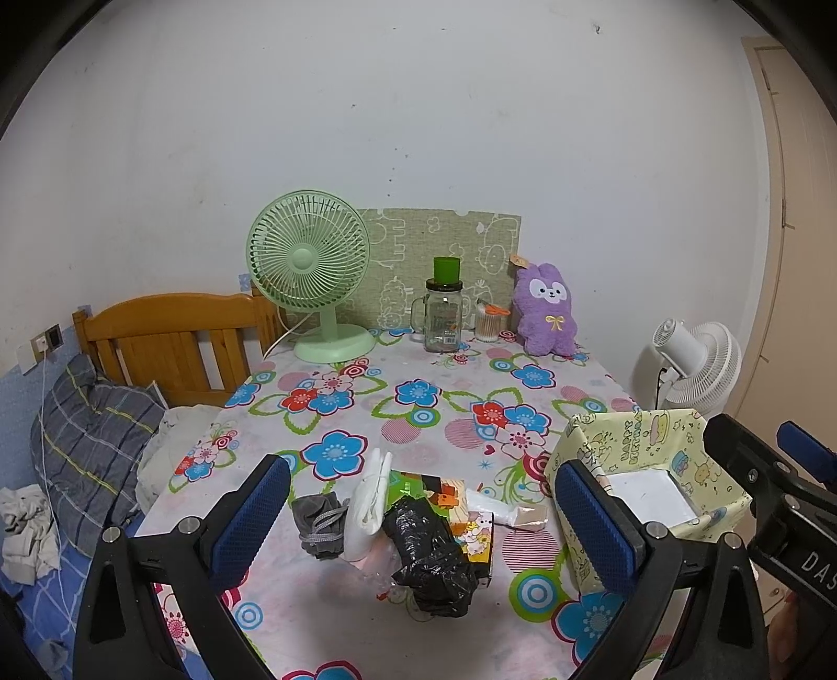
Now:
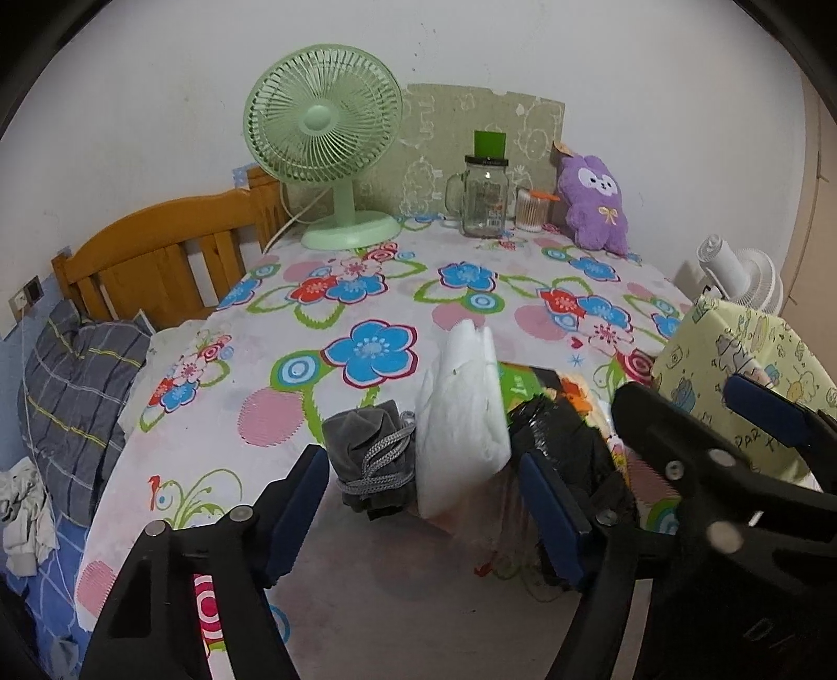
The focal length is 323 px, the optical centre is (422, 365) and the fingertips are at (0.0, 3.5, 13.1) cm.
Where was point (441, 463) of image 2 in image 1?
[351, 529]
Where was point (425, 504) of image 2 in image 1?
[347, 551]
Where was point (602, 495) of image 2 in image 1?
[431, 556]
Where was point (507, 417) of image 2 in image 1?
[385, 507]
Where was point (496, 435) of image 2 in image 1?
[375, 517]
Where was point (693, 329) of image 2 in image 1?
[566, 442]
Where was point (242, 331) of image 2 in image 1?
[246, 429]
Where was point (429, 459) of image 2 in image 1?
[347, 526]
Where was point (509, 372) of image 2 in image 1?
[404, 480]
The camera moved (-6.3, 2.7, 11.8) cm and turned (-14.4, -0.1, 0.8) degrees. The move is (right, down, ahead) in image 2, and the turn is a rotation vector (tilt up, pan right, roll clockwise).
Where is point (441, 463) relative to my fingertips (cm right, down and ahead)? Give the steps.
Same point in image 1: (351, 529)
Lens distortion: too large to triangulate
Depth ≈ 13.5 cm
Right of the camera = (x − centre x) × depth ÷ focal length = (441 − 422) × 13.5 ÷ 323 = 0.8 cm
Down from the camera = (y − centre y) × depth ÷ focal length = (463 − 365) × 13.5 ÷ 323 = 4.1 cm
Offset = (right, down, depth) − fingertips = (0.8, 4.1, 13.5) − (0.0, 3.5, 13.1) = (0.8, 0.6, 0.4) cm
Is that point where the fingertips would close? yes
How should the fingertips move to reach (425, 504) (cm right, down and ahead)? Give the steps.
Same point in image 1: (347, 551)
Lens distortion: too large to triangulate
Depth ≈ 15.0 cm
Right of the camera ≈ 0.1 cm
Down from the camera ≈ 6.9 cm
Offset = (right, down, depth) − fingertips = (0.1, 6.9, 15.0) − (0.0, 3.5, 13.1) = (0.1, 3.4, 1.9) cm
Is that point where the fingertips would close? no
